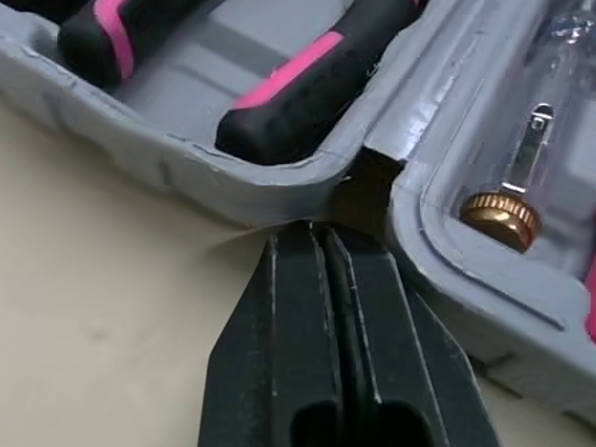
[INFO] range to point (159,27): 11 cm
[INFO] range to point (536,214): 9 cm
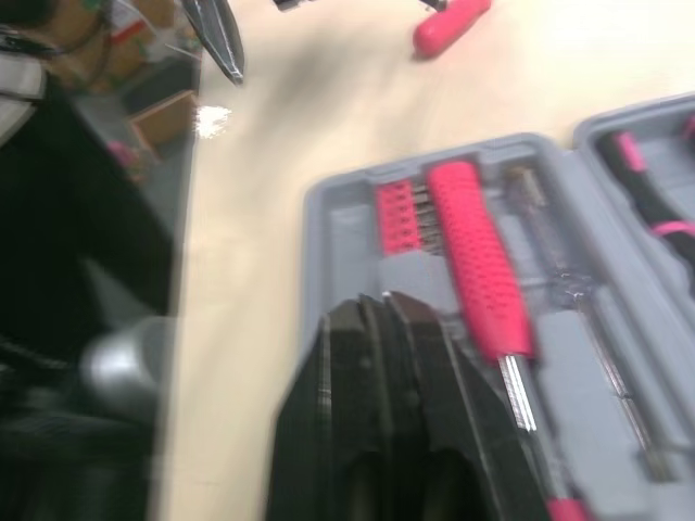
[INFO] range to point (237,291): 19 cm
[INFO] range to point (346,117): 26 cm
